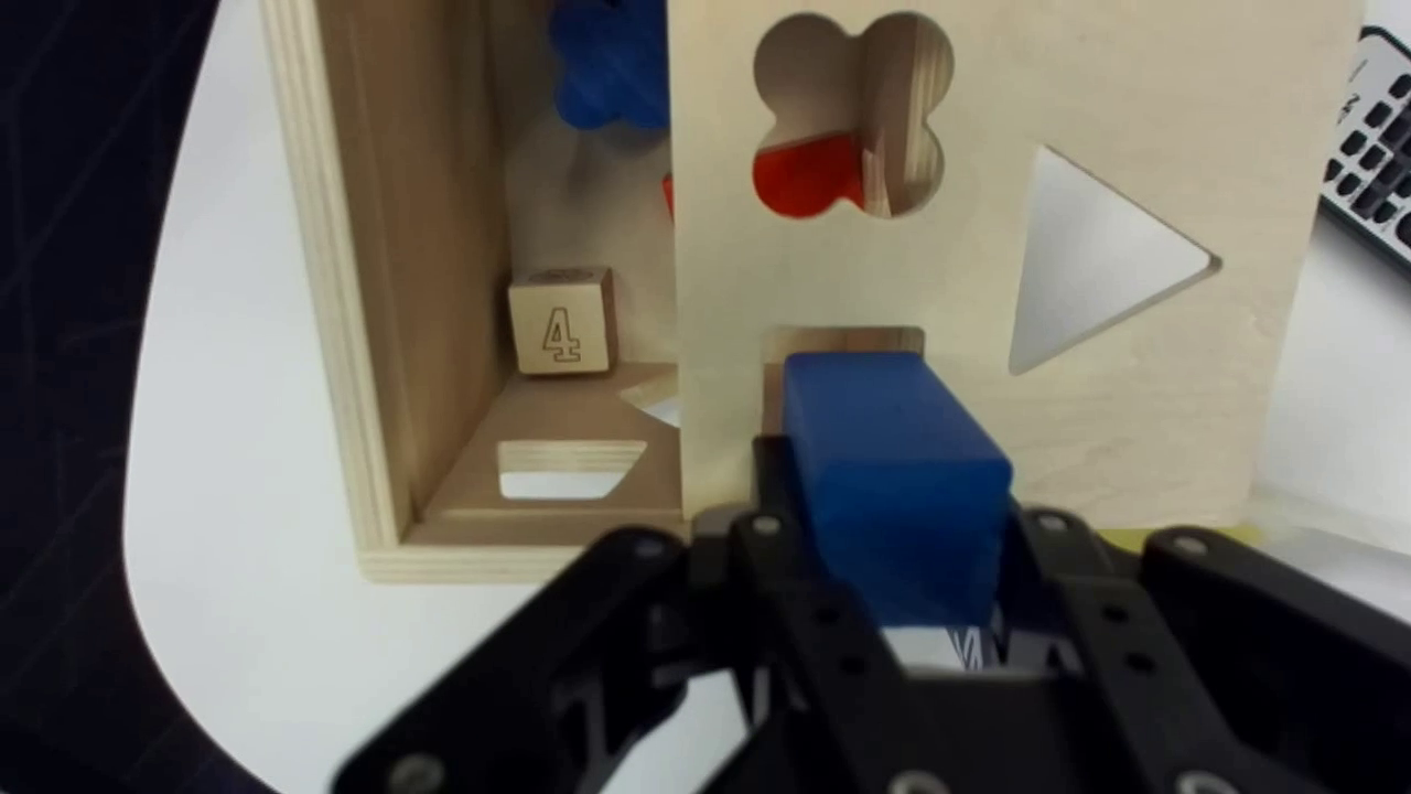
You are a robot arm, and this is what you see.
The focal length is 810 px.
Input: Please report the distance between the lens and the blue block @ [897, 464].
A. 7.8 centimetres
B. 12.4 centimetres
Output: B. 12.4 centimetres
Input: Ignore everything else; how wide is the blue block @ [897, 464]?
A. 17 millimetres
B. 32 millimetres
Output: B. 32 millimetres
